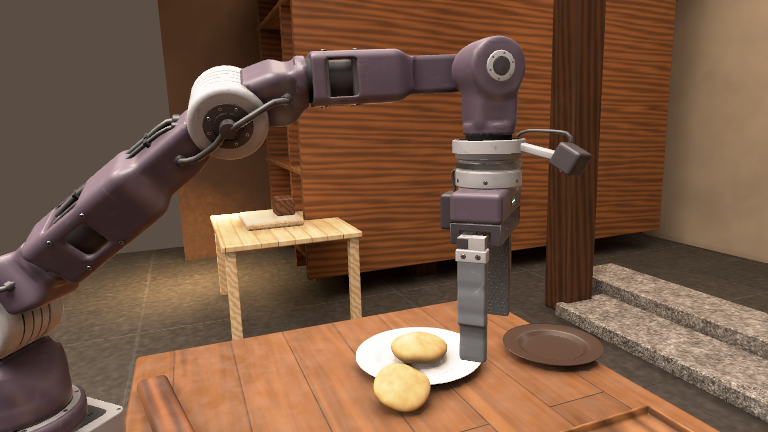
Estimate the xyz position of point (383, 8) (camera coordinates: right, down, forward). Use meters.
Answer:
(-0.003, -1.442, 3.555)

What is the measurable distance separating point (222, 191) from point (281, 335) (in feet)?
13.08

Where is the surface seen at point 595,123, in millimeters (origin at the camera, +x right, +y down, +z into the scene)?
(1309, -572, 3167)

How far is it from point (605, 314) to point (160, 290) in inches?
130.41

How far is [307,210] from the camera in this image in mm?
3594

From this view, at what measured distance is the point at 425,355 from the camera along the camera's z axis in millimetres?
1078

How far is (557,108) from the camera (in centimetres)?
322.4

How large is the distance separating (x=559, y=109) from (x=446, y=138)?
935 millimetres

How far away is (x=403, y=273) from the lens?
4376mm

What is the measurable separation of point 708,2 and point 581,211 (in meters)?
2.86

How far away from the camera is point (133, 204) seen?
0.48 m

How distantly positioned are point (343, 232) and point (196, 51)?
8.808 feet

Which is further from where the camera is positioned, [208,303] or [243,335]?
[208,303]

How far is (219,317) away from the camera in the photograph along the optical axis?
351.7 cm

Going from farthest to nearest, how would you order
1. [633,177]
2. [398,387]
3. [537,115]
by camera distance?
[633,177] > [537,115] > [398,387]

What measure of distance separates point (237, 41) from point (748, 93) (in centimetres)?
455.4

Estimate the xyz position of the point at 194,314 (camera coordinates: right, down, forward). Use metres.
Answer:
(-1.328, 0.690, 3.587)

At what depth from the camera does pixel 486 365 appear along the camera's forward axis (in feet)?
3.64

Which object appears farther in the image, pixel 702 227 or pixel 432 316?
pixel 702 227

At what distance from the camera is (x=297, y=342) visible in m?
1.25

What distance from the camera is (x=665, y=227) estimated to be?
5.24 m

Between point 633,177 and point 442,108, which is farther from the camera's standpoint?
point 633,177

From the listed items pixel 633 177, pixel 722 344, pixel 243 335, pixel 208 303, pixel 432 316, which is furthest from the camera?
pixel 633 177
